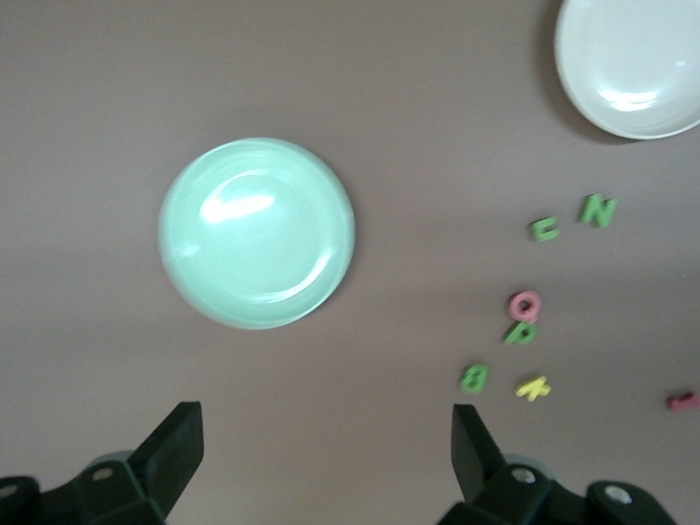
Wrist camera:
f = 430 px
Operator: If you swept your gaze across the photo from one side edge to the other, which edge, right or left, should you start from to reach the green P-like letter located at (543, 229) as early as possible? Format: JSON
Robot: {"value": "right"}
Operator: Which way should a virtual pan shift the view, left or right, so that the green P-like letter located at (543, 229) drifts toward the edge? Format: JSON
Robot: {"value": "left"}
